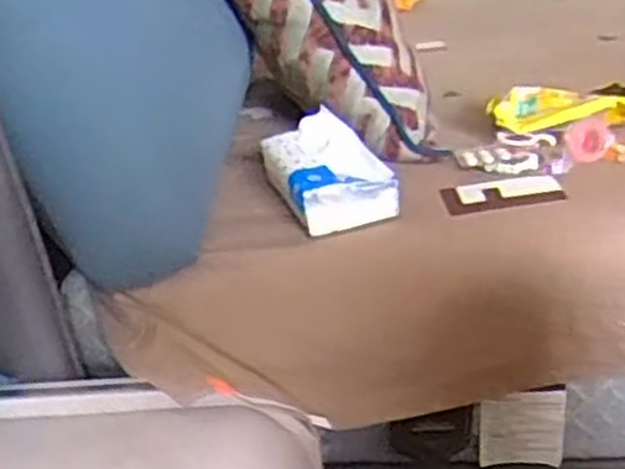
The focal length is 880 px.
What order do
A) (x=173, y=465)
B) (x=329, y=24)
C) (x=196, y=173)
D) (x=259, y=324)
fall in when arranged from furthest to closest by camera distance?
(x=196, y=173)
(x=329, y=24)
(x=259, y=324)
(x=173, y=465)

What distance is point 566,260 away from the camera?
78.1 centimetres

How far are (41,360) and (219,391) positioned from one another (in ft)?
0.524

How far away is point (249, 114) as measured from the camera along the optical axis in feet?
3.647

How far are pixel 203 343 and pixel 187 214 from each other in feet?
0.863

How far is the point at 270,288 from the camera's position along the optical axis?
78.5cm

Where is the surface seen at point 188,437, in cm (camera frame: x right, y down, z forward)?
(-9.6, 15.7, 67.8)

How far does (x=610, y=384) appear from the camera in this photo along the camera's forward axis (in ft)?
2.672

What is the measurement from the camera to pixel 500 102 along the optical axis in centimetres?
94.5

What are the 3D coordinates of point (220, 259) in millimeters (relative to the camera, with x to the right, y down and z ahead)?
(-83, 22, 794)

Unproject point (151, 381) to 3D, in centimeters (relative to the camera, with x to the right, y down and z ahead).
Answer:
(-12.9, 11.8, 70.5)

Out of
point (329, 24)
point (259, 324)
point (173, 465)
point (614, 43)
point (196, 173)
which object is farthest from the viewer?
point (614, 43)

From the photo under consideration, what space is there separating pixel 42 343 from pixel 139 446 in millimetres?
136

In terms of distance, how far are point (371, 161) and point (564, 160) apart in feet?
0.642

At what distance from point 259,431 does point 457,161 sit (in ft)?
1.204

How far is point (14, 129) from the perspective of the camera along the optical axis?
0.871 m

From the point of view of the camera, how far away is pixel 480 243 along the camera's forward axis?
79.7 centimetres

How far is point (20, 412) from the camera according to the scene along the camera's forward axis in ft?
2.377

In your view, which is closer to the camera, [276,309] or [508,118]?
[276,309]

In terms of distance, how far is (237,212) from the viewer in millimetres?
845

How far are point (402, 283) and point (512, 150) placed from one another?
0.226 m

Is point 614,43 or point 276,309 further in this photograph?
point 614,43

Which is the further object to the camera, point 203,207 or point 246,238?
point 203,207
